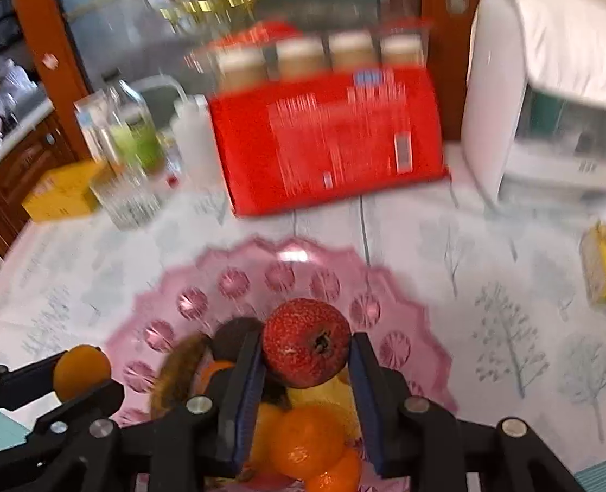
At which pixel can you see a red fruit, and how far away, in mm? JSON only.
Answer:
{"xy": [306, 342], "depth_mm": 104}

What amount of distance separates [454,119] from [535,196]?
0.193 meters

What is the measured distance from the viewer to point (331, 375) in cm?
10.8

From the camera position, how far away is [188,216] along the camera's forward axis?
17.35 inches

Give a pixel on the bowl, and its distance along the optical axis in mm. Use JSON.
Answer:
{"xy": [305, 262], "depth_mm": 297}

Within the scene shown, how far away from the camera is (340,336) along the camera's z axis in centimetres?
11.1

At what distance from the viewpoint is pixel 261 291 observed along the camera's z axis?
0.306 metres

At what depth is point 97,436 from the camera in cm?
6.0

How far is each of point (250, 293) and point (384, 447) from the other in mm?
248

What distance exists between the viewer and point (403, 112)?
0.361 metres

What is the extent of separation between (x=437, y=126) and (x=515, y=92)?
128 mm

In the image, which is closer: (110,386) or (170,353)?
(110,386)

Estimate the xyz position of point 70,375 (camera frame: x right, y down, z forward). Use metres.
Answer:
(-0.112, 0.061, 0.121)

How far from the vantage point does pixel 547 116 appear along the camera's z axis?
0.267 metres

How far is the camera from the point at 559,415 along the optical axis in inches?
8.33

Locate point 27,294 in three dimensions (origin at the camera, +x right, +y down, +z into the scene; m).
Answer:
(-0.425, 0.071, 0.377)

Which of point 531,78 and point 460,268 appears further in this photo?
point 460,268

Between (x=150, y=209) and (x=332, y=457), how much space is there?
410 mm

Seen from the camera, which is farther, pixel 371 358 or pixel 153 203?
pixel 153 203
